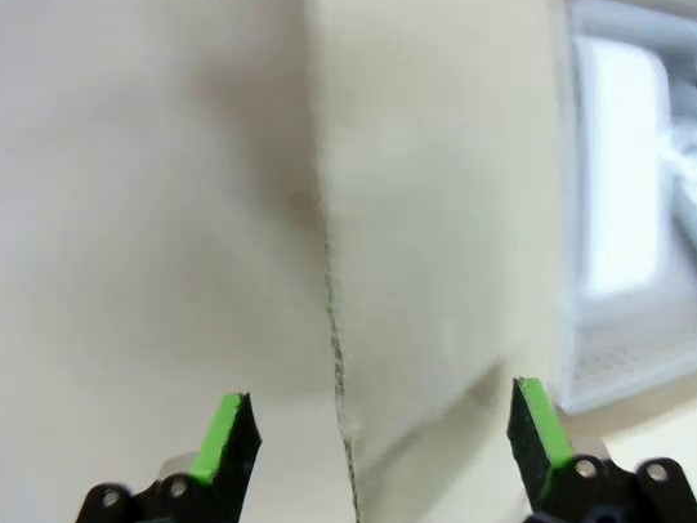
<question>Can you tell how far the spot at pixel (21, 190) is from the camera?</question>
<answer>The camera is 236 mm from the spot at pixel (21, 190).</answer>
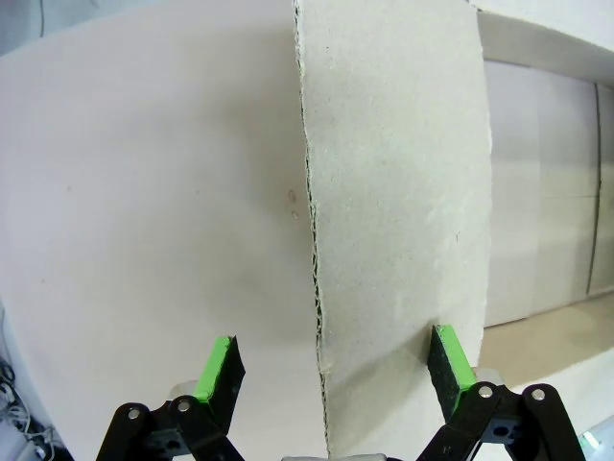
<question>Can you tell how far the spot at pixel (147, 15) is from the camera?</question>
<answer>The camera is 220 mm from the spot at pixel (147, 15).</answer>
